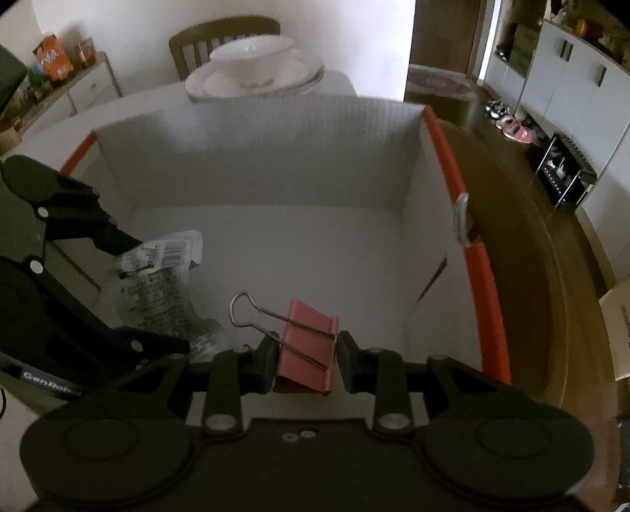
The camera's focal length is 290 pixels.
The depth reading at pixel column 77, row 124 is 17.5 in.
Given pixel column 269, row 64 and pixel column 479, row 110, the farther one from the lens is pixel column 479, row 110.
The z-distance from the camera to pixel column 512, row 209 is 9.1 in.
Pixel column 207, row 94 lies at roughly 12.8 in from the camera.
